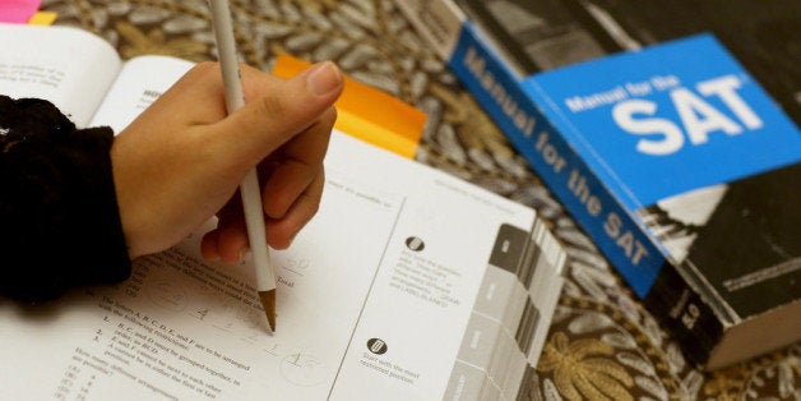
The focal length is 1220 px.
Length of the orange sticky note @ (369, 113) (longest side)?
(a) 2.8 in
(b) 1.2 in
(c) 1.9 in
(a)

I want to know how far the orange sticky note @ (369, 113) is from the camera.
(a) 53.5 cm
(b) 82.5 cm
(a)

